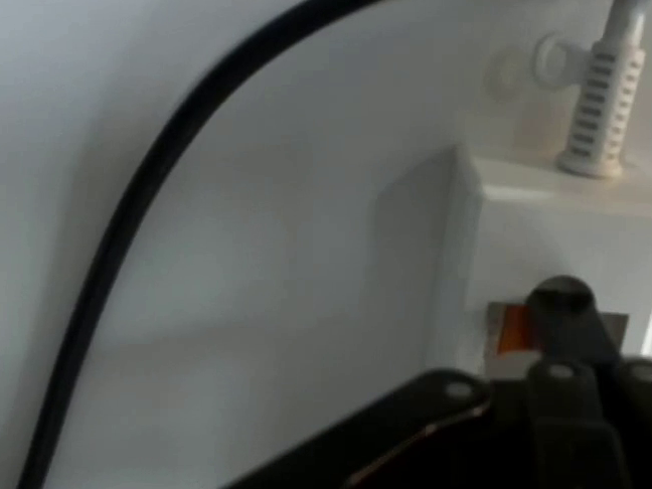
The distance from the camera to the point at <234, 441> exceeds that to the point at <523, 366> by 7.3 centimetres.
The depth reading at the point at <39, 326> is 22.6 centimetres.
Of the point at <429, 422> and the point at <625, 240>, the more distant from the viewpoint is the point at <625, 240>.
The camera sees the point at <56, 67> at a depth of 19.6 centimetres.
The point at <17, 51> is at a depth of 19.6 centimetres.
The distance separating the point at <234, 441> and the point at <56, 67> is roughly 11.8 centimetres.
